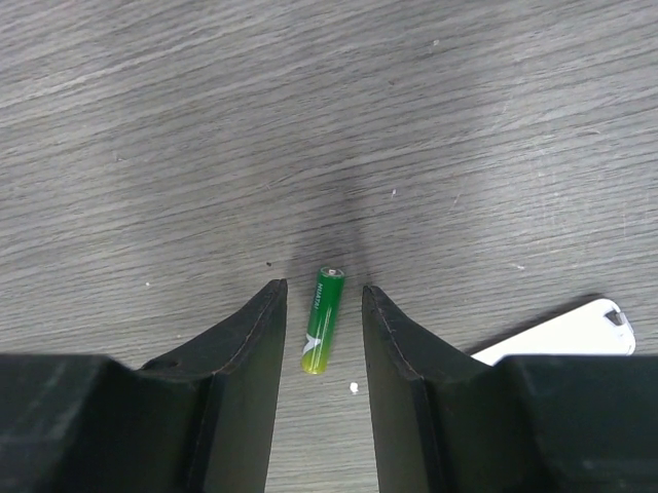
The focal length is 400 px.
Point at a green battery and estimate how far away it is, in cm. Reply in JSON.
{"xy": [324, 321], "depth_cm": 15.2}
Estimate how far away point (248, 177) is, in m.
0.15
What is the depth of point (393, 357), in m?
0.08
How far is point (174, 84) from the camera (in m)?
0.14
